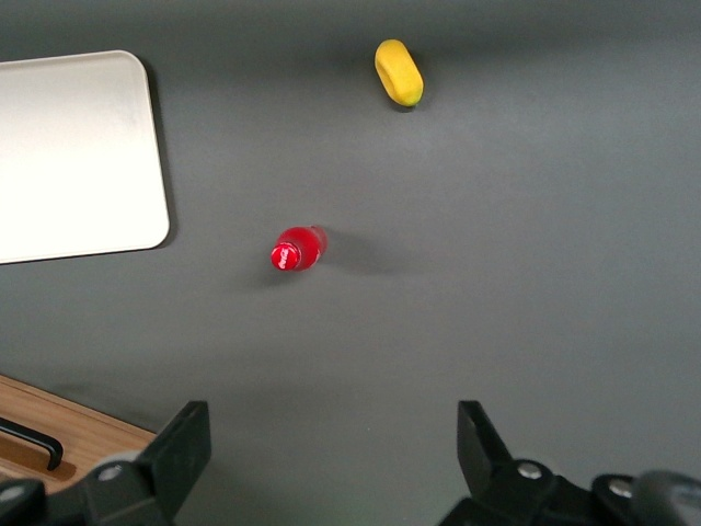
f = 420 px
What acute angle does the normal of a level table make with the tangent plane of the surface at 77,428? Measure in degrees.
5
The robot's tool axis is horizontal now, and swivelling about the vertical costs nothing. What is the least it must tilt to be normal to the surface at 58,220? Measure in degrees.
89
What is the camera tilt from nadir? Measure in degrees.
7
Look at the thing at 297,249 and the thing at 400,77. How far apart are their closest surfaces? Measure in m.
0.19
